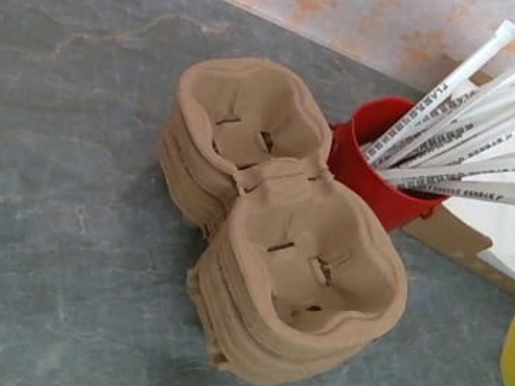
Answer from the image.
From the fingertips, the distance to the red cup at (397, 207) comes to 0.35 meters.
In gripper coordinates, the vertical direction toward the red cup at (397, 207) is down.
